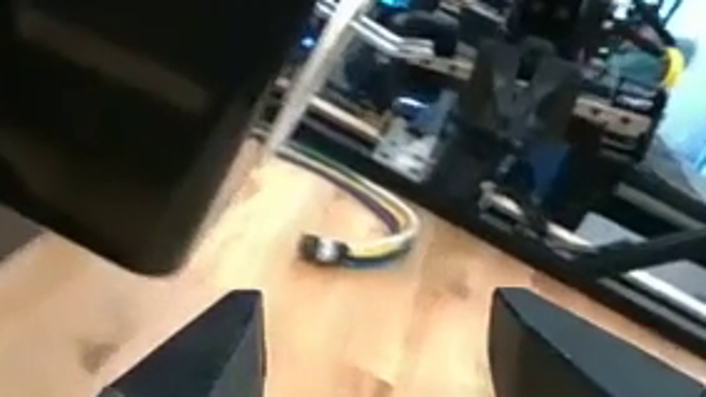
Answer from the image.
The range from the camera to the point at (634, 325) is 75.1 cm.
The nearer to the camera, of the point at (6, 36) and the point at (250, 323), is the point at (250, 323).
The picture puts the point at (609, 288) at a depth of 75.9 cm.
